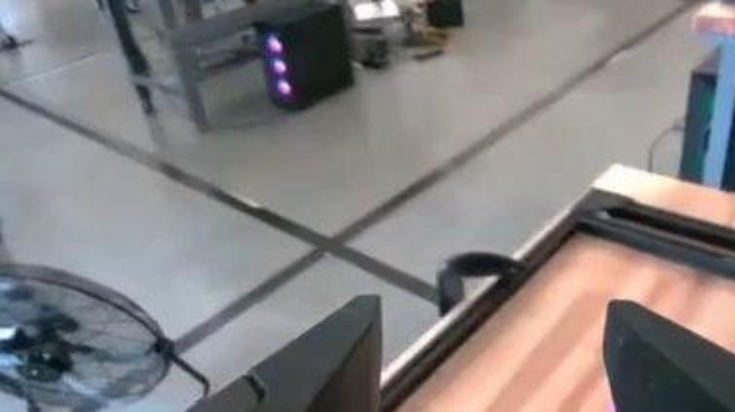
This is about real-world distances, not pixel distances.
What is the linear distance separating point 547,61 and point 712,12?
2.489 meters

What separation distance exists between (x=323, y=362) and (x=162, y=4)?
378.3 centimetres

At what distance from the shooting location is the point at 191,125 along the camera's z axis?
371.9cm

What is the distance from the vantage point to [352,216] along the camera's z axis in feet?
8.631

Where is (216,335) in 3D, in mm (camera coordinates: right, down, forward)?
(-480, 419, 2085)

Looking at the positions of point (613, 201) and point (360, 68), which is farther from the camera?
point (360, 68)

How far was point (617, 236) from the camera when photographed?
0.755m

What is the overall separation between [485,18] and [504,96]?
5.397 ft

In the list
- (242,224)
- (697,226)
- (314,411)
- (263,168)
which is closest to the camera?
(314,411)

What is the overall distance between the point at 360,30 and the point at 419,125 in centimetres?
166.0

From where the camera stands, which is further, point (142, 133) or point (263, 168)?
point (142, 133)

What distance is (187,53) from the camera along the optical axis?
3.526 metres

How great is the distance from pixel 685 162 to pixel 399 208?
44.78 inches

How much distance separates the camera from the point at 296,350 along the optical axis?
0.274ft

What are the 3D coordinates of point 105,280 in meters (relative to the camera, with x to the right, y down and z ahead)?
(-0.971, 0.283, 2.469)

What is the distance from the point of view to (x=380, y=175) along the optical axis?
2.918 meters

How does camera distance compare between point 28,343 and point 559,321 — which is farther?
point 28,343

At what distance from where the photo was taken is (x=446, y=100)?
360.2 cm

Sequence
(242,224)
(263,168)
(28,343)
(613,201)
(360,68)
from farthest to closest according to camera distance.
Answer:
1. (360,68)
2. (263,168)
3. (242,224)
4. (28,343)
5. (613,201)

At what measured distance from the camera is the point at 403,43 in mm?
4590

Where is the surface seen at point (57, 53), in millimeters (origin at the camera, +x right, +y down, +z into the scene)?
(-2430, -1202, 5300)

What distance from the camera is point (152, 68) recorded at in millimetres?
3943

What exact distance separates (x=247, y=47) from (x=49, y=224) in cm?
164.6
